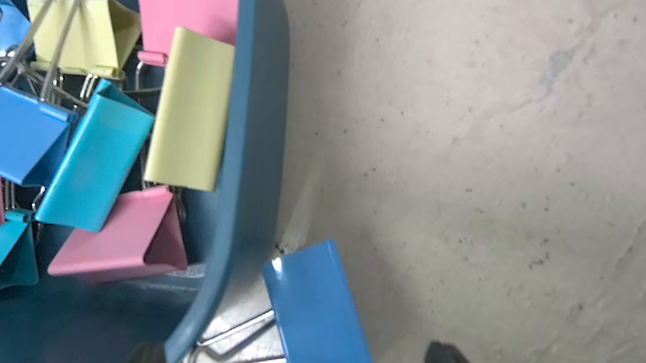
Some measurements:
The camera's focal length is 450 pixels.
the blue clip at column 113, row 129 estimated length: 2.0 in
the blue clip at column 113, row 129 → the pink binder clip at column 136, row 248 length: 1.7 in
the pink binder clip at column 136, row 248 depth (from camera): 6.5 in
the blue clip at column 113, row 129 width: 1.0 in
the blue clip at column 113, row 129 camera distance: 6.7 in
